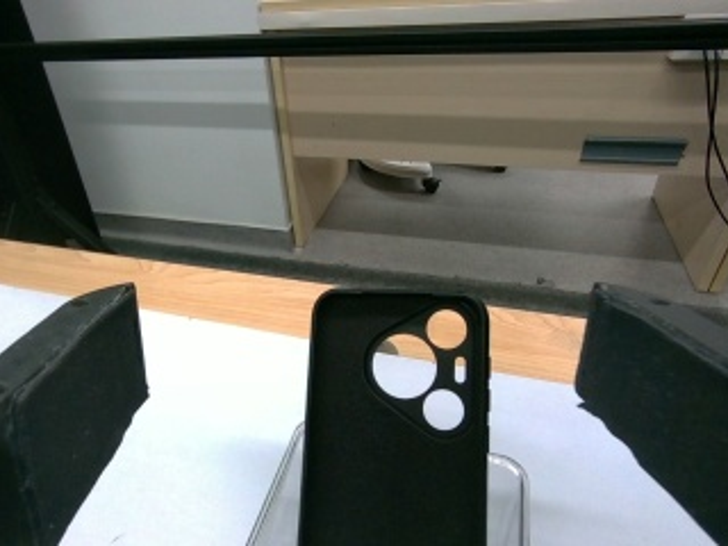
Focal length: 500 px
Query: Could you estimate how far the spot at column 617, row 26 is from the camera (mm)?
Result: 839
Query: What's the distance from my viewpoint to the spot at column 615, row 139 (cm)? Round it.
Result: 124
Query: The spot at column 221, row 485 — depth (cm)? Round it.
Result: 28
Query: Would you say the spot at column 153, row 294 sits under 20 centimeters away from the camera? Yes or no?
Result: no
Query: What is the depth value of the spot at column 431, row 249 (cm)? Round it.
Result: 164
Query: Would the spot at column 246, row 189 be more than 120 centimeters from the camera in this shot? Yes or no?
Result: yes
